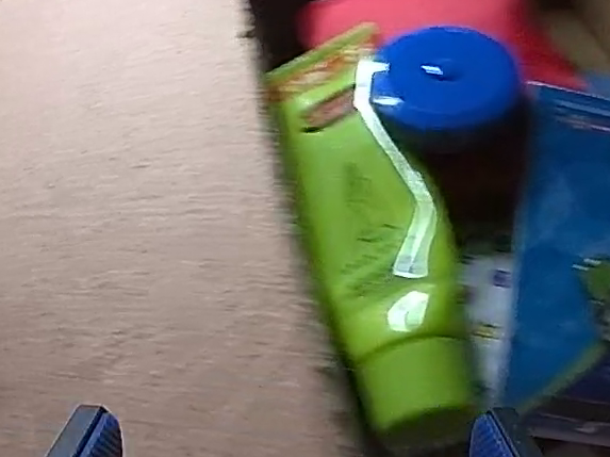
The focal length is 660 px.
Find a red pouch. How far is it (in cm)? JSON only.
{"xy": [450, 4], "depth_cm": 22.9}
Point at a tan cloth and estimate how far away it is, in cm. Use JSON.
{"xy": [78, 255], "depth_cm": 27.2}
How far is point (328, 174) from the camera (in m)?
0.210
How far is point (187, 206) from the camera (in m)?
0.275
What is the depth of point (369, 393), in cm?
16.3
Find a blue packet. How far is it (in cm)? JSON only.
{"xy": [594, 244], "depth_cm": 18.1}
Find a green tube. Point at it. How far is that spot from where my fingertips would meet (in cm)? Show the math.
Where the fingertips would meet: pixel (298, 429), depth ≈ 12.9 cm
Green tube: pixel (386, 255), depth ≈ 18.4 cm
Forward = object depth - fingertip depth = 18.4 - 12.9 = 5.5 cm
Right of the fingertips ≈ 2.5 cm
Down from the fingertips ≈ -3.4 cm
Straight-line distance = √(forward² + right² + down²) = √(5.5² + 2.5² + (-3.4)²) = 6.9 cm
